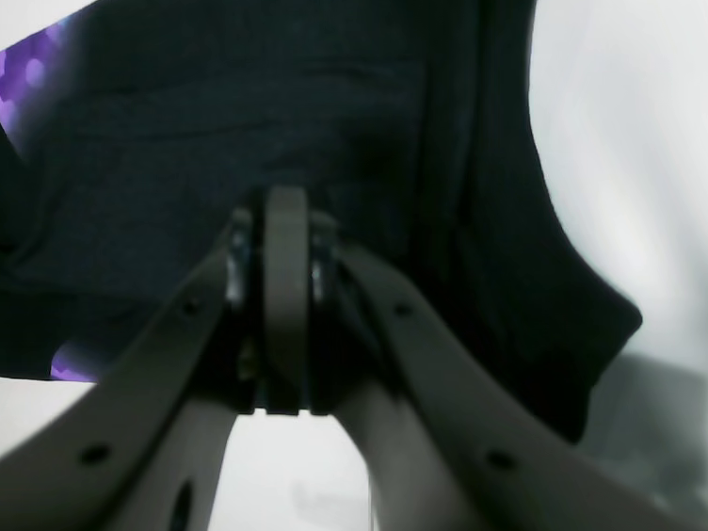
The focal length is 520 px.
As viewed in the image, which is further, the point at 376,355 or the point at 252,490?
the point at 252,490

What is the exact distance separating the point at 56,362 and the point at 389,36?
219mm

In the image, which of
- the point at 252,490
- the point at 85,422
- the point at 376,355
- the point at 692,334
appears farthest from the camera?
the point at 252,490

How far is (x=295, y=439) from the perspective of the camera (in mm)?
221

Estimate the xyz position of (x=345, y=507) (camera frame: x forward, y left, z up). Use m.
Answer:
(0.215, 0.004, -0.101)

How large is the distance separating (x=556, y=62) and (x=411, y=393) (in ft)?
0.484

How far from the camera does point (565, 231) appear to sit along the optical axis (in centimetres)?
18.0

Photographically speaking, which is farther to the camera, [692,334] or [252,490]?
[252,490]

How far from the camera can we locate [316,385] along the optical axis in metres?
0.101

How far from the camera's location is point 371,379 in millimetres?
83

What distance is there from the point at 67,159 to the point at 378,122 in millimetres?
164

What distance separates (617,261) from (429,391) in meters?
0.130

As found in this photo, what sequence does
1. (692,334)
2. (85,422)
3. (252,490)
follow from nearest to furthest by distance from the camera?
1. (85,422)
2. (692,334)
3. (252,490)

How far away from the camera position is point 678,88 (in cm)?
16.7

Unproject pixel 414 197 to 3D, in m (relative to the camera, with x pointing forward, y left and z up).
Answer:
(0.189, -0.021, 0.024)

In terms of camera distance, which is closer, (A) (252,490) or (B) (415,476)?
(B) (415,476)

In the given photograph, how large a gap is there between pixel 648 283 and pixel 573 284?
21 mm

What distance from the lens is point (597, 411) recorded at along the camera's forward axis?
7.11 inches

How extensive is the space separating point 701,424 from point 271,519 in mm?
168

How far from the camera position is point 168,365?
71 millimetres

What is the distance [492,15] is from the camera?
0.178 m

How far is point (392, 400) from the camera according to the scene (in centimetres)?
7.5

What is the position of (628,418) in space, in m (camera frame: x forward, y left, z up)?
(0.178, -0.088, -0.050)
